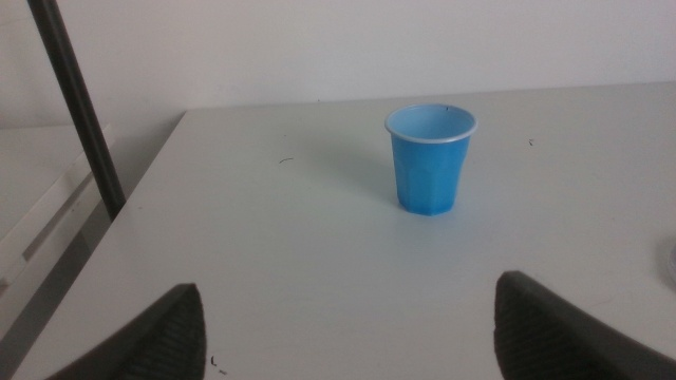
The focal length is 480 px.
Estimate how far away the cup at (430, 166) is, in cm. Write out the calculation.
Real size ≈ 9.6 cm
Endpoints: (430, 103), (430, 214)
Size in pixels = 214 - 103 = 111 px
Depth = focal length * real size / size in pixels = 480 * 9.6 / 111 = 41.5 cm
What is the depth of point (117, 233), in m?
0.42
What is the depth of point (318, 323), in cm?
31.2
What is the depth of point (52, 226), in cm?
47.3
